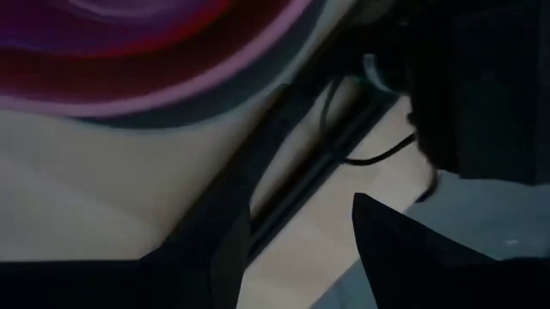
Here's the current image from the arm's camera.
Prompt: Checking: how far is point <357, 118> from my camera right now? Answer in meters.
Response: 0.232 meters.

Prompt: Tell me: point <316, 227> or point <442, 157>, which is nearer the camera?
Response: Point <442, 157>.

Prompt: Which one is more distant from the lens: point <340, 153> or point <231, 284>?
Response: Point <340, 153>.

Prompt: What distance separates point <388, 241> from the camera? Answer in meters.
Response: 0.075 meters.

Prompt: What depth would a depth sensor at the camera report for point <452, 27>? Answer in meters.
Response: 0.091 meters.

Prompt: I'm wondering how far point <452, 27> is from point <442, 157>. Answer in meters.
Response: 0.054 meters.

